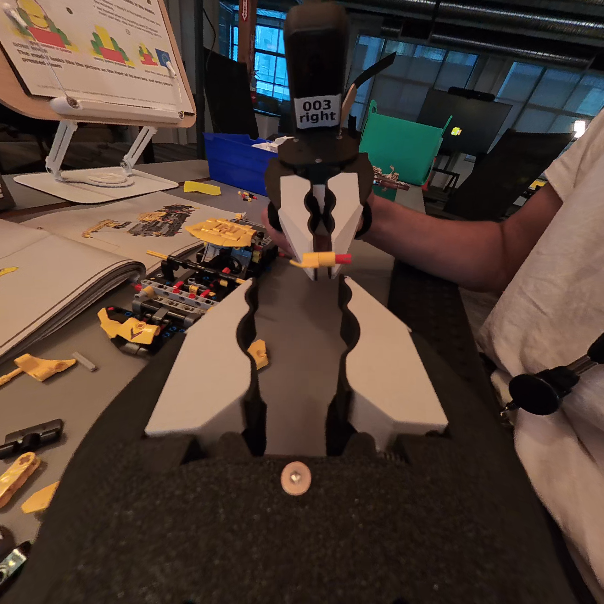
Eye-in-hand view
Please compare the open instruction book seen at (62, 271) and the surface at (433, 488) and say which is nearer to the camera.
It's the surface at (433, 488).
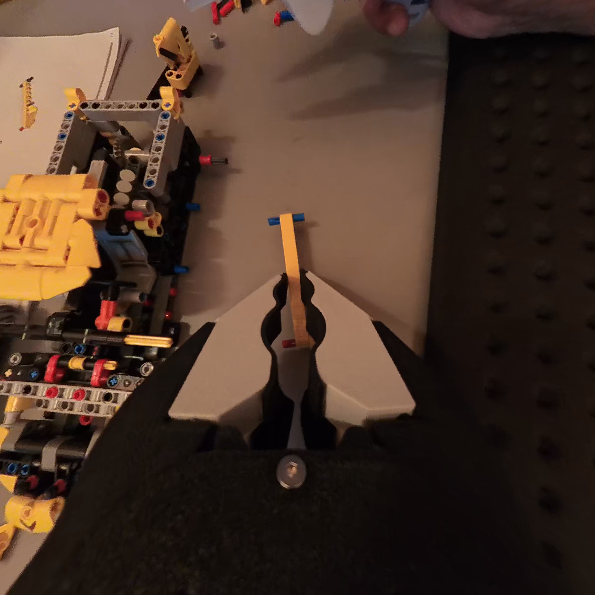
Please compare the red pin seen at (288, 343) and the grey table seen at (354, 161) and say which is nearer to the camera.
It's the red pin.
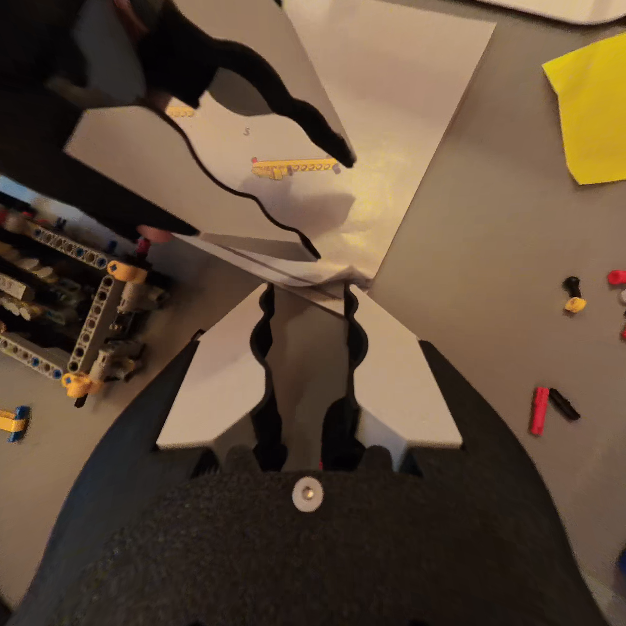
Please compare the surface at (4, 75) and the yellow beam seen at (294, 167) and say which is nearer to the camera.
It's the surface at (4, 75).
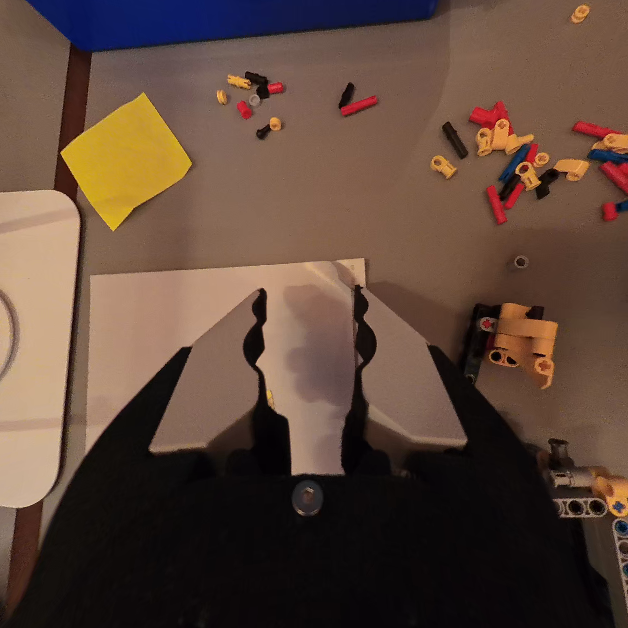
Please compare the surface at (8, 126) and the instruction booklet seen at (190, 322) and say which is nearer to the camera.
It's the instruction booklet seen at (190, 322).
